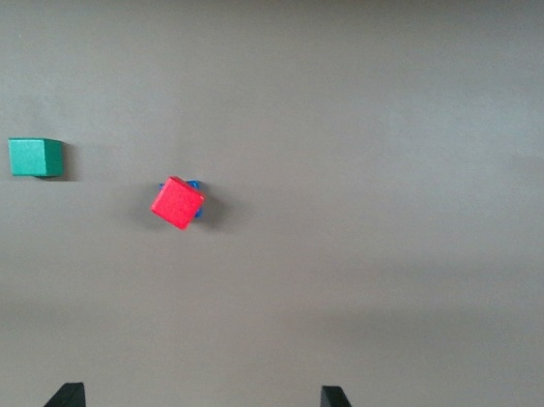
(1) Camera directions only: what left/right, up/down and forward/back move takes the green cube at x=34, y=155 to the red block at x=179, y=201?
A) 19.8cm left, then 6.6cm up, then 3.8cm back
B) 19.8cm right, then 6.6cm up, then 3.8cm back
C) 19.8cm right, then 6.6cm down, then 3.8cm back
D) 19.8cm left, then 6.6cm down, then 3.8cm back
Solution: C) 19.8cm right, then 6.6cm down, then 3.8cm back
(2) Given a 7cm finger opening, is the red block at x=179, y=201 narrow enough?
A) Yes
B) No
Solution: A) Yes
